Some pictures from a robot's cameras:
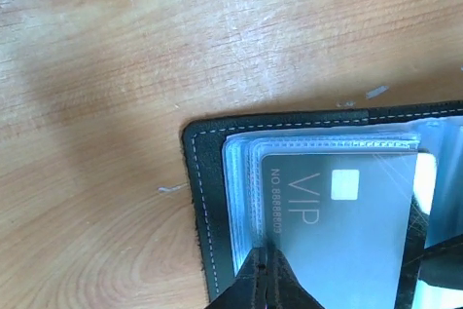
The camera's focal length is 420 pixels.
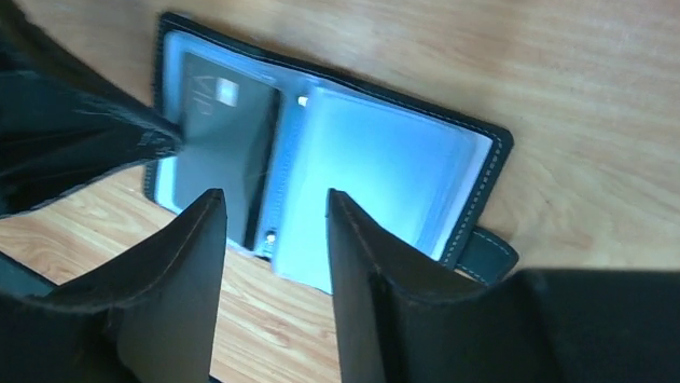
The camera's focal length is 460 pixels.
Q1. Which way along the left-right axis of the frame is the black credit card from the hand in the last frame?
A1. left

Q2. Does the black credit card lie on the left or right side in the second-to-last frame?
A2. right

